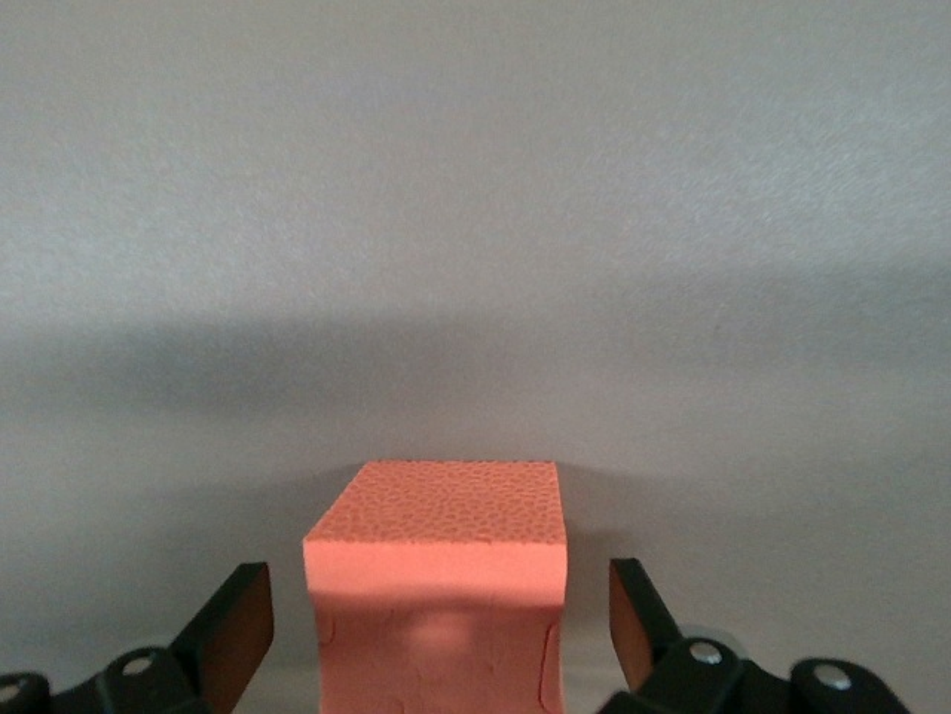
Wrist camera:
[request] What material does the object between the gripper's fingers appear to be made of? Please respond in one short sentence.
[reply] It appears to be made of foam.
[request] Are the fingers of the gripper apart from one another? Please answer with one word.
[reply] Yes
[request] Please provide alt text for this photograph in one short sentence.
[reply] An orange block sits between the open black fingers of a gripper on a plain grey surface.
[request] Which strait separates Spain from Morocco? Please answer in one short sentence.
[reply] The Strait of Gibraltar separates Spain from Morocco.
